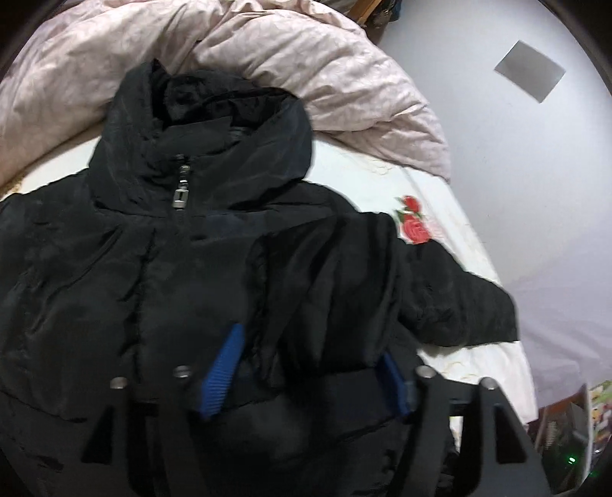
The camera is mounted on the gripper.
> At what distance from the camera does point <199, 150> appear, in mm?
214
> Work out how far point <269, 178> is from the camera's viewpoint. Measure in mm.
229
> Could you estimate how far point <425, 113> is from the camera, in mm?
444
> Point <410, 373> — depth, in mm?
72
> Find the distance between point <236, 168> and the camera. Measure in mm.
221
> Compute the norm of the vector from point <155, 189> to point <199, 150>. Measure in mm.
65
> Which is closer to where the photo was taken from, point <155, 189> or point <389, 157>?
point <155, 189>
